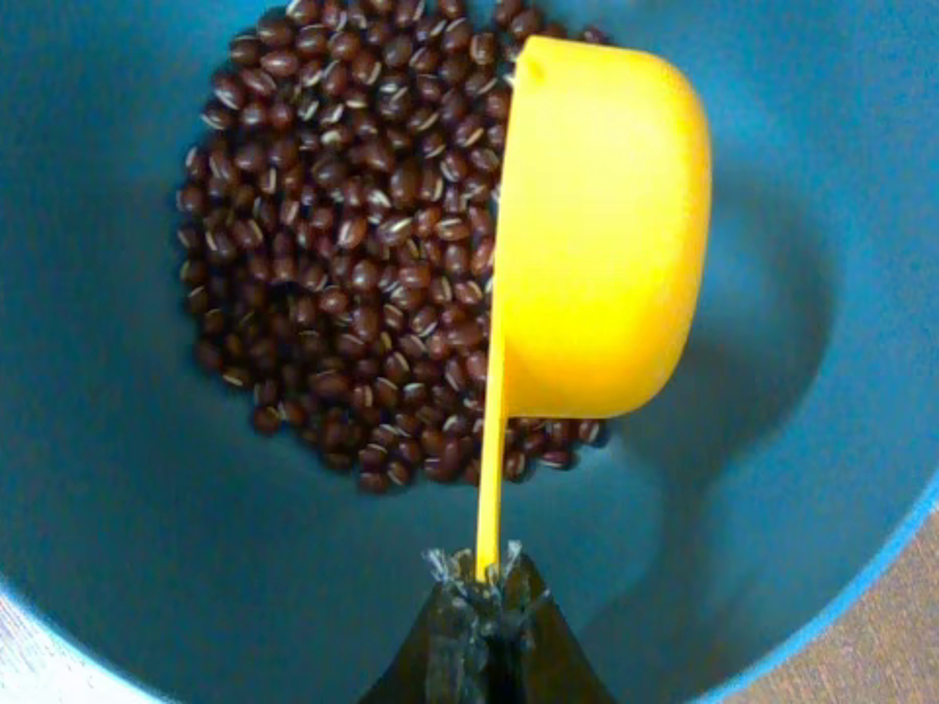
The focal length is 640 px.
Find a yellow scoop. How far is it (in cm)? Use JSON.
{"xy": [607, 182], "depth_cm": 9.4}
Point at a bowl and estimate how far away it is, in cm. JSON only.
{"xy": [206, 560], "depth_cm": 12.4}
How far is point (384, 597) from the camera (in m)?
0.13
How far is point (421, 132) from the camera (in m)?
0.14
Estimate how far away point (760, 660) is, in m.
0.09
